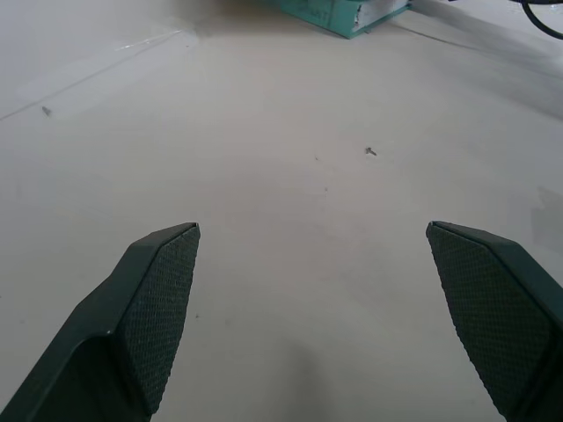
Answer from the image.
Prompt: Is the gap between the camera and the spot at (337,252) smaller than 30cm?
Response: Yes

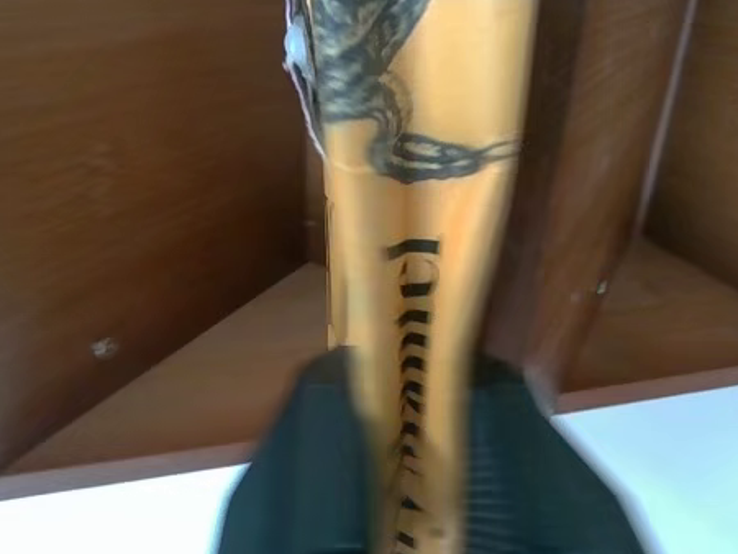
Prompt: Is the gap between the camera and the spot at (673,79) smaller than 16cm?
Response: No

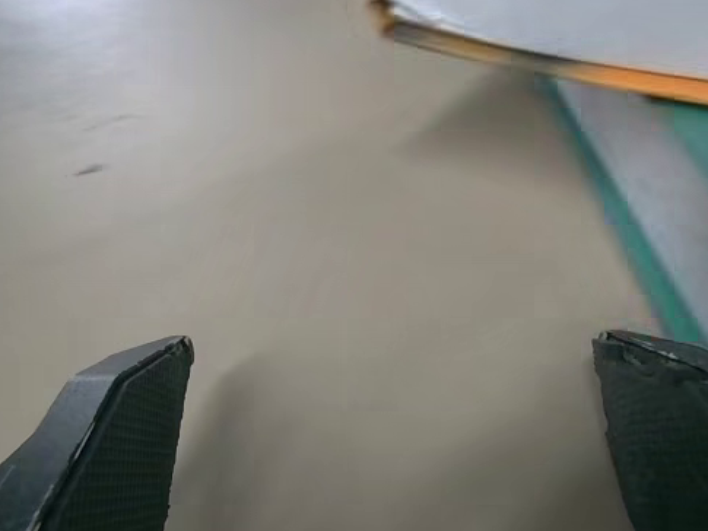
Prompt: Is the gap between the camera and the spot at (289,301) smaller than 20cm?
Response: Yes

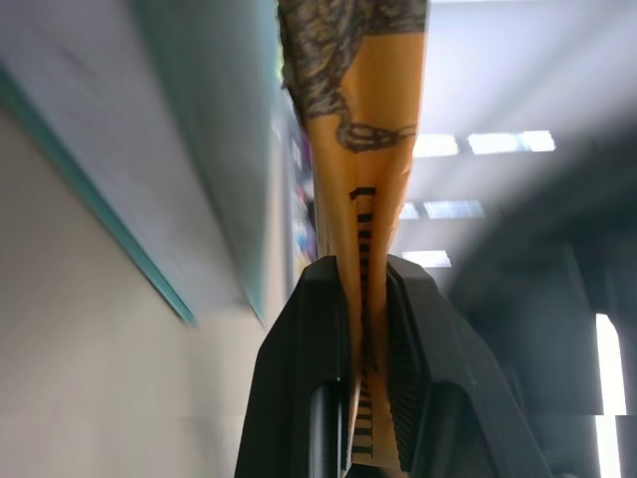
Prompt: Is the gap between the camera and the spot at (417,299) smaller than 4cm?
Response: No

